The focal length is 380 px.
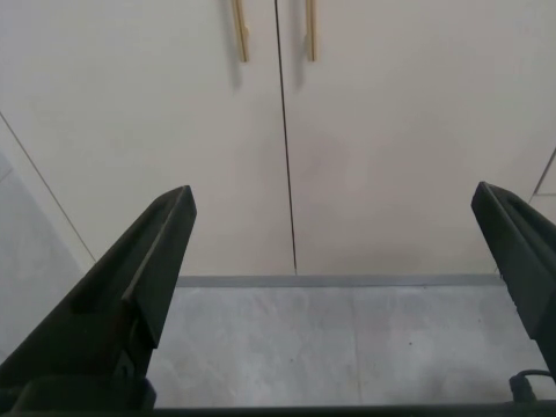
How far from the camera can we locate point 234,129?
0.546 meters

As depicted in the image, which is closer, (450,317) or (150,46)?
(150,46)

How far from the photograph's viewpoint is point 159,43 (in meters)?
0.472

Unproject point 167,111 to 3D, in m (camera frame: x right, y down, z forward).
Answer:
(-0.152, -0.134, 0.535)

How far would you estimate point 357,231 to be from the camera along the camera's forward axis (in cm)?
67.1

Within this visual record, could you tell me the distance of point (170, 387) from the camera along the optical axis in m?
0.740

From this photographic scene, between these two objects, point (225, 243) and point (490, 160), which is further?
point (225, 243)

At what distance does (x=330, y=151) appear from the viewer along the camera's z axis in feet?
1.834

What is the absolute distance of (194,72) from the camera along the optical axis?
19.42 inches

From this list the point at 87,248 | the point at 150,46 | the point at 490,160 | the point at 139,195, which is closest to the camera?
the point at 150,46

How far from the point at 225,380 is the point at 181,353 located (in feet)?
0.369

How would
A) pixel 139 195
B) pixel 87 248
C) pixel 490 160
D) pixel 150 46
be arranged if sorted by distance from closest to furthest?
pixel 150 46 → pixel 490 160 → pixel 139 195 → pixel 87 248

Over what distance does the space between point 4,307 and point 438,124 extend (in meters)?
0.734

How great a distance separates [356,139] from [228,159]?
7.63 inches

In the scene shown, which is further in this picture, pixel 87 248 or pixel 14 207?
pixel 87 248

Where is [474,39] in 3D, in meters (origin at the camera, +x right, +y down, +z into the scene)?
(0.236, -0.203, 0.435)

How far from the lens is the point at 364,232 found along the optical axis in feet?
2.206

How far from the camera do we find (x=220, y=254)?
74.0 centimetres

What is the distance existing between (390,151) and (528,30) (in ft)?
0.726

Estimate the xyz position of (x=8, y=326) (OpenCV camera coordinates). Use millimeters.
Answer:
(-441, 193, 645)

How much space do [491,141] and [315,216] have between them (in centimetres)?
29.8

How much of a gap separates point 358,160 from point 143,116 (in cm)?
31.6

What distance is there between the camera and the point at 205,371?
75.8 centimetres
